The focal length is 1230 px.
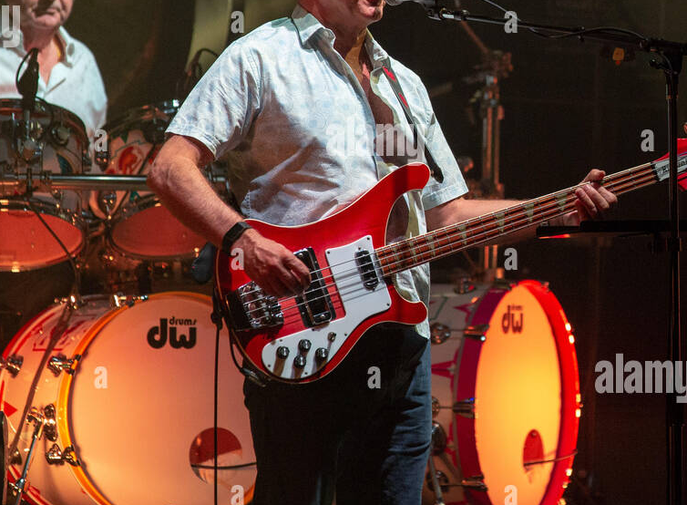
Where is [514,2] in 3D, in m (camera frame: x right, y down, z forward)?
(0.78, -1.14, 5.52)

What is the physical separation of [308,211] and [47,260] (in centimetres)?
211

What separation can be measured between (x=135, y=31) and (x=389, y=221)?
282 cm

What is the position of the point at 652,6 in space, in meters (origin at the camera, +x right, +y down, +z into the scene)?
(1.44, -1.15, 5.64)

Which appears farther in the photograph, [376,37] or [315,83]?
[376,37]

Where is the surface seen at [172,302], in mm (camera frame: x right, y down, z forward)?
(-647, 187, 4681)

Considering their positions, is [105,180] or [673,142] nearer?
[673,142]

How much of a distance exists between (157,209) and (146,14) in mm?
1397

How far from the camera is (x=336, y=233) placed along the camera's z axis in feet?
10.1

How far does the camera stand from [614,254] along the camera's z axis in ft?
19.0

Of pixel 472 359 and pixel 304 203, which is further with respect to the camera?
pixel 472 359

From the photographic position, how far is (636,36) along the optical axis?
9.89 feet

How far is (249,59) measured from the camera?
3.13 meters

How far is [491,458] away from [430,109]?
1.84 metres

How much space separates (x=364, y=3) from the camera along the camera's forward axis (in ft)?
10.5

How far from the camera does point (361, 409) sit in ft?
9.97

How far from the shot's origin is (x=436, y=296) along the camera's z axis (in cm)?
489

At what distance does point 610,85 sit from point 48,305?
109 inches

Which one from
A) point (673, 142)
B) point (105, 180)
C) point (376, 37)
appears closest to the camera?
point (673, 142)

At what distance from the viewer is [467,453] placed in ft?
15.4

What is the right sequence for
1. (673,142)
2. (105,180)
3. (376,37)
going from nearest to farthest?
(673,142), (105,180), (376,37)

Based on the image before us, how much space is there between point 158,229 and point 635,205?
2379 millimetres

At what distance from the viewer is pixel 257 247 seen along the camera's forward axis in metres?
2.95
